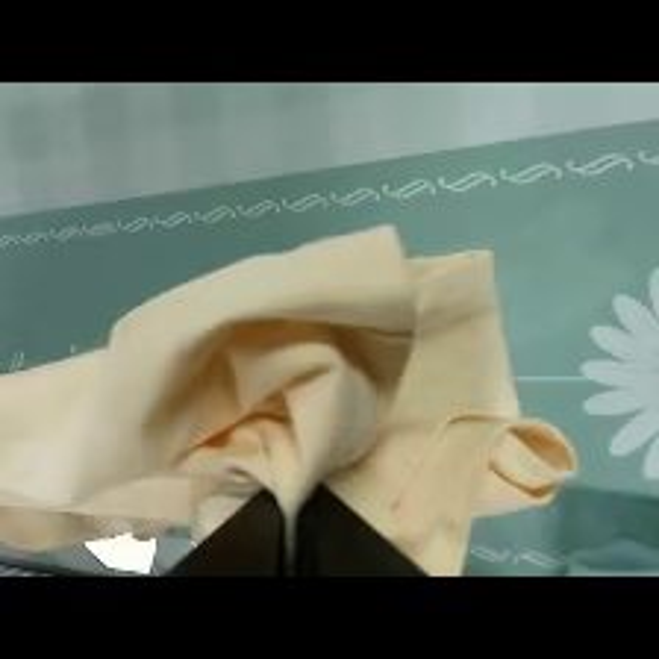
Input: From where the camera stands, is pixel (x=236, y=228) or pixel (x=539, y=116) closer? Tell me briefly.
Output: Between pixel (x=539, y=116) and pixel (x=236, y=228), the nearer to the camera turns out to be pixel (x=539, y=116).
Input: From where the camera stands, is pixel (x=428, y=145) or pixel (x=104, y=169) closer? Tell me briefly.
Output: Between pixel (x=104, y=169) and pixel (x=428, y=145), the nearer to the camera turns out to be pixel (x=428, y=145).
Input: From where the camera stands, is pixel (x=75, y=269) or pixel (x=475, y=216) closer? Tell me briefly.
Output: Between pixel (x=475, y=216) and pixel (x=75, y=269), the nearer to the camera turns out to be pixel (x=475, y=216).
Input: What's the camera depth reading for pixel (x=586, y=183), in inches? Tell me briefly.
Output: In camera coordinates, pixel (x=586, y=183) has a depth of 14.4 inches.
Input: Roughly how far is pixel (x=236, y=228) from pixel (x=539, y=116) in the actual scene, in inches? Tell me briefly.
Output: The Euclidean distance from pixel (x=236, y=228) to pixel (x=539, y=116) measures 7.9 inches.
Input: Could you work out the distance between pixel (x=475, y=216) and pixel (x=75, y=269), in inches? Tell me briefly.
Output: The Euclidean distance from pixel (x=475, y=216) to pixel (x=75, y=269) measures 12.3 inches.
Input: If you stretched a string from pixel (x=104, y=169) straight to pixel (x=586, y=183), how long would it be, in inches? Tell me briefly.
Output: The vector from pixel (x=104, y=169) to pixel (x=586, y=183) has a length of 13.0 inches.
